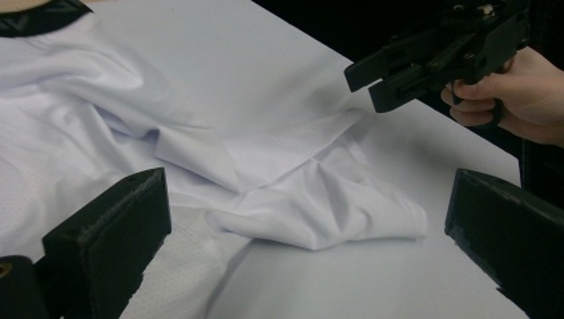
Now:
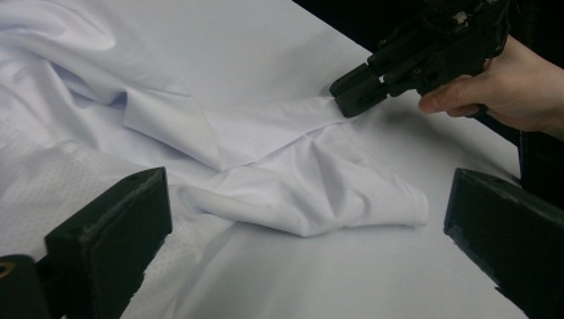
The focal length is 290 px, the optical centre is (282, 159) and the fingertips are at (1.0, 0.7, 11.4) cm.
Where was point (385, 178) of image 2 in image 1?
[385, 195]
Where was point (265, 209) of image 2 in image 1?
[278, 226]
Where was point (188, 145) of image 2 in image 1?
[210, 171]
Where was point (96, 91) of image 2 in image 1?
[131, 127]
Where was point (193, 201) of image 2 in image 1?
[217, 222]
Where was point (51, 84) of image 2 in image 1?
[95, 124]
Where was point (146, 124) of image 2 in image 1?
[175, 155]
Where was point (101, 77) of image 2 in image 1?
[135, 116]
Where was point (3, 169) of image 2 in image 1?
[63, 199]
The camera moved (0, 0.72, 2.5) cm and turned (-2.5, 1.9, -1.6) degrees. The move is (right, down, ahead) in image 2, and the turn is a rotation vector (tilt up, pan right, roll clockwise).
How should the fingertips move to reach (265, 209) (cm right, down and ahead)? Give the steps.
Match in image 1: (278, 226)
Lens distortion: small
With the camera's turn undone = (278, 226) rotated by (2.5, -1.9, 1.6) degrees = (267, 213)
Disparity in y = 213 - 209 = 4 px, too small to triangulate
Depth ~ 16.7 cm
Right of the camera = (x - centre x) * depth / focal length = (265 - 282) * 16.7 / 290 = -1.0 cm
Down from the camera = (y - centre y) * depth / focal length = (209 - 159) * 16.7 / 290 = 2.9 cm
Offset = (right, down, depth) - fingertips = (-1.0, 2.9, 16.7) - (1.0, 0.7, 11.4) = (-2.0, 2.2, 5.3) cm
Between the fingers? no
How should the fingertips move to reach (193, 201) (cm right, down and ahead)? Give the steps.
Match in image 1: (217, 222)
Lens distortion: small
With the camera's turn undone = (217, 222) rotated by (2.5, -1.9, 1.6) degrees = (206, 207)
Disparity in x = 206 - 193 = 13 px
Pixels from centre = 206 - 282 = -76 px
Depth = (focal length * move right - pixels from centre * move ahead) / disparity = (290 * 0 - (-76) * 2.5) / 13 = (0 - (-190)) / 13 = 190 / 13 = 14.6 cm
Right of the camera = (x - centre x) * depth / focal length = (193 - 282) * 14.6 / 290 = -4.5 cm
Down from the camera = (y - centre y) * depth / focal length = (201 - 159) * 14.6 / 290 = 2.1 cm
Offset = (right, down, depth) - fingertips = (-4.5, 2.1, 14.6) - (1.0, 0.7, 11.4) = (-5.5, 1.4, 3.2) cm
Between the fingers? no
